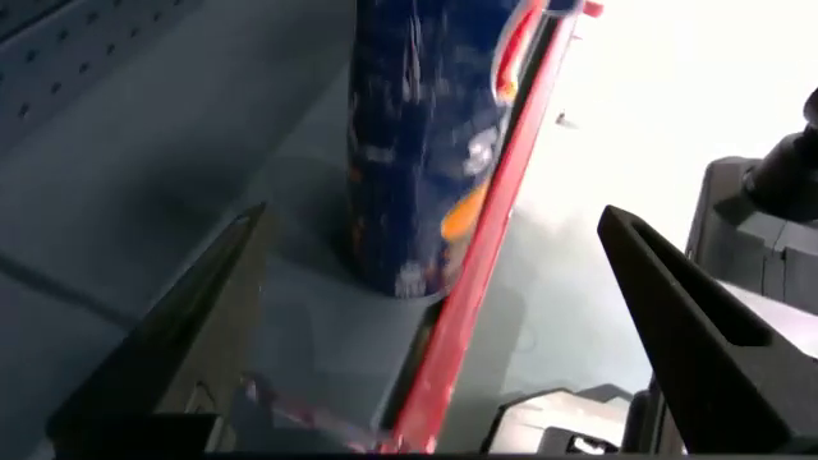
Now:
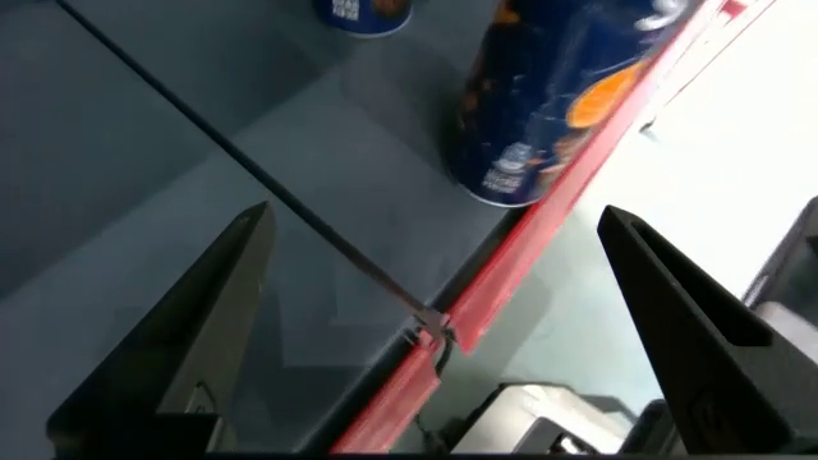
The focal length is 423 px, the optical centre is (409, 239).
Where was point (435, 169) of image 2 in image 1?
[349, 285]
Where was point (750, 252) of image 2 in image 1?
[687, 204]
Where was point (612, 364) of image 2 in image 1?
[600, 349]
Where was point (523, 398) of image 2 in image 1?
[526, 413]
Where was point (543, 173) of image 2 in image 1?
[445, 269]
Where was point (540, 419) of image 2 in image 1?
[548, 430]
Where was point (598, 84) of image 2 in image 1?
[458, 204]
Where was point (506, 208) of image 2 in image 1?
[425, 304]
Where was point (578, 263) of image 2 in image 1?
[539, 262]
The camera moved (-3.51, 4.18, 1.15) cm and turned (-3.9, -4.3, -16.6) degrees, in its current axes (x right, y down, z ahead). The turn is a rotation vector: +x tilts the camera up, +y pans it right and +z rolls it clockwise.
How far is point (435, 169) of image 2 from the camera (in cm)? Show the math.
Same point in image 1: (349, 285)
Lens distortion: small
Without the rotation = (349, 285) rotated by (3.9, 4.3, 16.6) degrees = (374, 242)
Shift in y = 242 − 169 = 73 px
Pixels from centre = 242 − 239 = 3 px
Depth = (focal length × move down − pixels from centre × move ahead) / shift = (423 × 4.18 − 3 × 1.15) / 73 = (1768.14 − 3.45) / 73 = 1764.69 / 73 = 24.2 cm
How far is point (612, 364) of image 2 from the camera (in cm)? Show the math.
Same point in image 1: (600, 349)
Lens distortion: small
Without the rotation = (600, 349) rotated by (3.9, 4.3, 16.6) degrees = (598, 377)
Shift in x = 598 − 612 = -14 px
Pixels from centre = 598 − 409 = 189 px
Depth = (focal length × move right − pixels from centre × move ahead) / shift = (423 × (-3.51) − 189 × 1.15) / (-14) = (-1484.73 − 217.35) / (-14) = -1702.08 / (-14) = 121.6 cm
